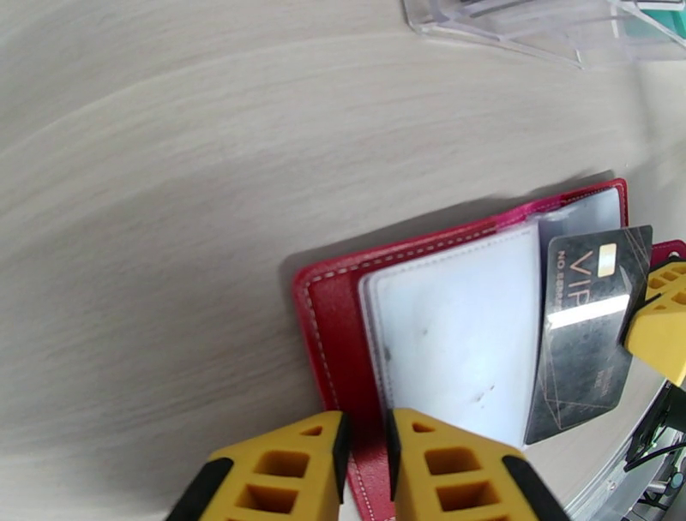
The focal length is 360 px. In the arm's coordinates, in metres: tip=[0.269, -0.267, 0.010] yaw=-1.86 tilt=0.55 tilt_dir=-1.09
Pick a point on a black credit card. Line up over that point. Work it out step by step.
Black credit card: at (587, 331)
Going straight down, the gripper lands at: (361, 432)
Gap right in the picture ~ 0.084 m
Gap up in the picture ~ 0.020 m
Picture right, in the arm's axes = (cos(yaw), sin(yaw)) = (cos(-1.86), sin(-1.86)) = (-0.285, -0.958)
Picture up, in the arm's axes = (-sin(yaw), cos(yaw)) = (0.958, -0.285)
Move = gap right * picture right + gap up * picture up = 0.084 * (-0.285, -0.958) + 0.020 * (0.958, -0.285) = (-0.005, -0.086) m
Target = tip + move = (0.269, -0.267) + (-0.005, -0.086) = (0.264, -0.353) m
Length of the move = sqrt((-0.005)**2 + (-0.086)**2) = 0.086 m
Lined up already (within 0.02 m)? 0.086 >= 0.02, so no
